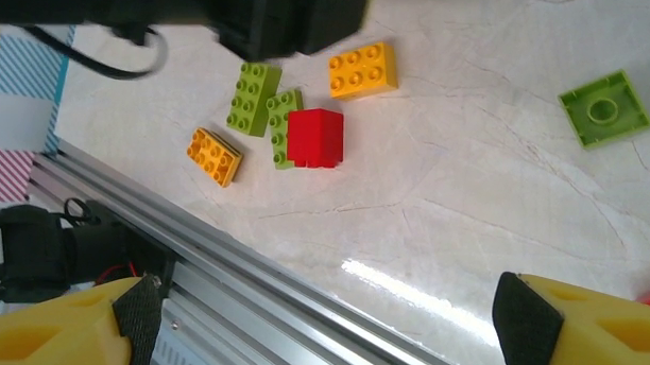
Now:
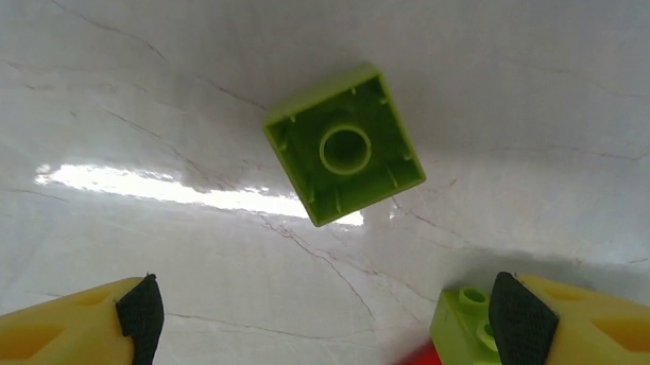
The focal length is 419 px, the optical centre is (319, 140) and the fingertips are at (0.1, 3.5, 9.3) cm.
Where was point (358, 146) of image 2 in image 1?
[610, 109]
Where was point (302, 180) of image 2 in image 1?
[575, 124]
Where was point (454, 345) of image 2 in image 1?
out of view
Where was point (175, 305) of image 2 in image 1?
[490, 216]
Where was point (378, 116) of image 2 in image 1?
[622, 92]
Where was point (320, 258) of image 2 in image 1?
[586, 197]
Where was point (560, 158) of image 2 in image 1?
out of view
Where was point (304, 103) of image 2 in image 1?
[579, 85]
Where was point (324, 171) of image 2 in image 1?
[589, 121]
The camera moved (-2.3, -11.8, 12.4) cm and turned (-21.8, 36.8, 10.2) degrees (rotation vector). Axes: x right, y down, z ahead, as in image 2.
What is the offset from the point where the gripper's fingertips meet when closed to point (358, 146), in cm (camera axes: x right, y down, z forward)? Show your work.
Match in image 1: (610, 109)
Lens distortion: small
Corrected for the turn = (610, 109) rotated by (21.8, -36.8, -10.2) degrees = (292, -72)
Parallax in y = -72 - 146 = -218 px
Pixels from centre = -72 - 140 = -212 px
Depth = (focal length * move down - pixels from centre * move ahead) / parallax = (419 * (-11.8) - (-212) * 12.4) / (-218) = (-4944.2 - (-2628.8)) / (-218) = -2315.4 / (-218) = 10.6 cm
Right of the camera = (x - centre x) * depth / focal length = (358 - 319) * 10.6 / 419 = 1.0 cm
Down from the camera = (y - centre y) * depth / focal length = (146 - 140) * 10.6 / 419 = 0.2 cm
Offset = (right, down, depth) - fingertips = (1.0, 0.2, 10.6) - (0.1, 3.5, 9.3) = (0.9, -3.3, 1.3) cm
Between the fingers? no
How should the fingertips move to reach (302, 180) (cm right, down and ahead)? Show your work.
Match in image 1: (575, 124)
Lens distortion: small
Corrected for the turn = (575, 124) rotated by (21.8, -36.8, -10.2) degrees = (266, -56)
Parallax in y = -56 - 180 = -236 px
Pixels from centre = -56 - 140 = -196 px
Depth = (focal length * move down - pixels from centre * move ahead) / parallax = (419 * (-11.8) - (-196) * 12.4) / (-236) = (-4944.2 - (-2430.4)) / (-236) = -2513.8 / (-236) = 10.7 cm
Right of the camera = (x - centre x) * depth / focal length = (302 - 319) * 10.7 / 419 = -0.4 cm
Down from the camera = (y - centre y) * depth / focal length = (180 - 140) * 10.7 / 419 = 1.0 cm
Offset = (right, down, depth) - fingertips = (-0.4, 1.0, 10.7) - (0.1, 3.5, 9.3) = (-0.5, -2.5, 1.4) cm
Between the fingers? no
